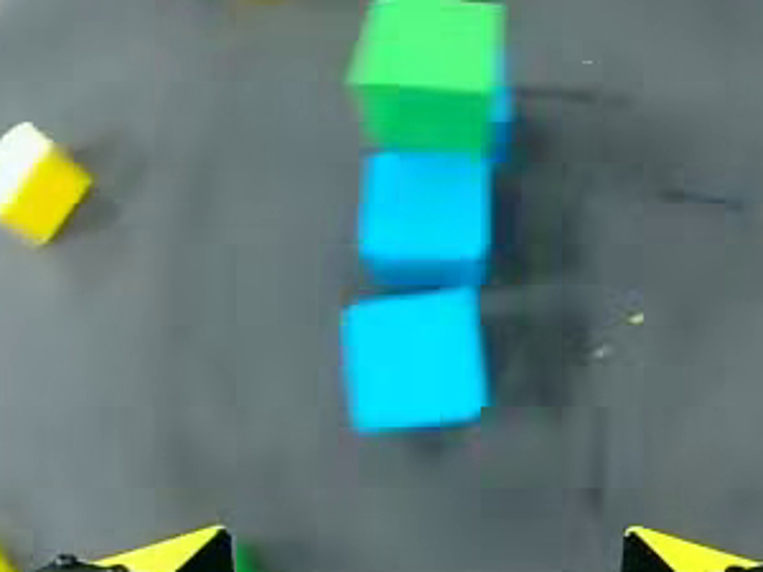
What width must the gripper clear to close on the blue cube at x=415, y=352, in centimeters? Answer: Around 3.3 cm.
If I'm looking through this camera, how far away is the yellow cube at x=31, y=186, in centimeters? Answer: Around 14.3 cm.
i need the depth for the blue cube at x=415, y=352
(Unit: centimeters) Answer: Around 12.6 cm.
